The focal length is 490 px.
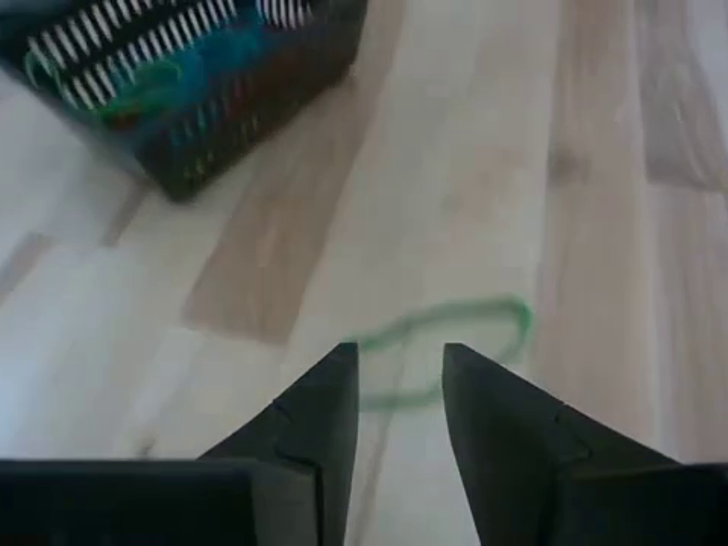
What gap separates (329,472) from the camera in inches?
2.55

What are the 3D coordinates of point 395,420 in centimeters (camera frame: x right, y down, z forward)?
(1.0, 4.8, 15.9)

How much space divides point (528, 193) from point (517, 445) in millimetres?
159

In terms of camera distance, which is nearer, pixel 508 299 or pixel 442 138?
pixel 508 299

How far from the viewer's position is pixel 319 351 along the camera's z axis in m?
0.17

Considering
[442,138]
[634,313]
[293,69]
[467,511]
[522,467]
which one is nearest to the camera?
[522,467]

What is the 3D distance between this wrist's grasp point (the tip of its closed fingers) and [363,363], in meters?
0.06

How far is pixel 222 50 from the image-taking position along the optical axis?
243mm

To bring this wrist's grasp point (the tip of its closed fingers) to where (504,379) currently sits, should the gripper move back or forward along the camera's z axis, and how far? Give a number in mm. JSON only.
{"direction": "back", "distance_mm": 24}

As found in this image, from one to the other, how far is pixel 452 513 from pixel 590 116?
18.9cm

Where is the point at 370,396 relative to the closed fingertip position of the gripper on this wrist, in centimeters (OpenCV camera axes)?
(-0.7, 2.2, 5.5)

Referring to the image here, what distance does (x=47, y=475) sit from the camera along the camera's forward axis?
0.04 meters

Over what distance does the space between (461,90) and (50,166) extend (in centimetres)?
20.1

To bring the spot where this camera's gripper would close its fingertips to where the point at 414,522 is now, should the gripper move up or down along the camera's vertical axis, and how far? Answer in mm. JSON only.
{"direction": "down", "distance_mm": 54}

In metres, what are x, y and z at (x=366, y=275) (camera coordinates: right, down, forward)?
(0.001, 0.001, 0.190)

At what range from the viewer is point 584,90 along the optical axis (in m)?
0.24

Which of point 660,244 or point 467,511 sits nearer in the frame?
point 467,511

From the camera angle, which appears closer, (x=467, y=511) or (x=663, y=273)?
(x=467, y=511)

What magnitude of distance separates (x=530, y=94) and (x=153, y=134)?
6.91 inches

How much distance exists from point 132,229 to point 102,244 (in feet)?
0.04

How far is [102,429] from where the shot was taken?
16.0 cm

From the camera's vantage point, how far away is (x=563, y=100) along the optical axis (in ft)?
0.79

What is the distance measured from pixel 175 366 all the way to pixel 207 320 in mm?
20

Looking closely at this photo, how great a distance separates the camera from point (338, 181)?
0.22 m

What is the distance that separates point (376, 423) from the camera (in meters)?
0.16

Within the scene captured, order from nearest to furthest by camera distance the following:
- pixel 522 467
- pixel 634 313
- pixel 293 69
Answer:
pixel 522 467
pixel 634 313
pixel 293 69

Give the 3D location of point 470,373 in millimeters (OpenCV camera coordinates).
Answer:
(19, 18, 88)
